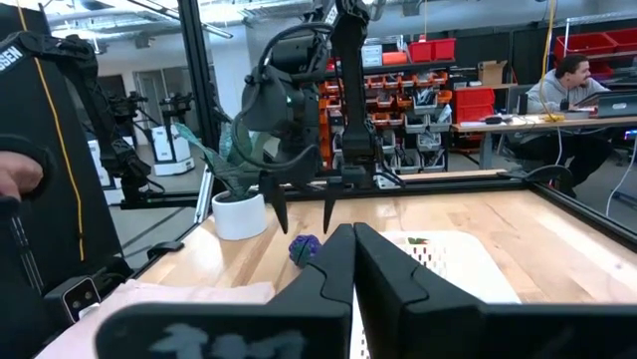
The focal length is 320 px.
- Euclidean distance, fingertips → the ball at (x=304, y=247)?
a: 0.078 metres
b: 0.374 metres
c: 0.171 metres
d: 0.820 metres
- b
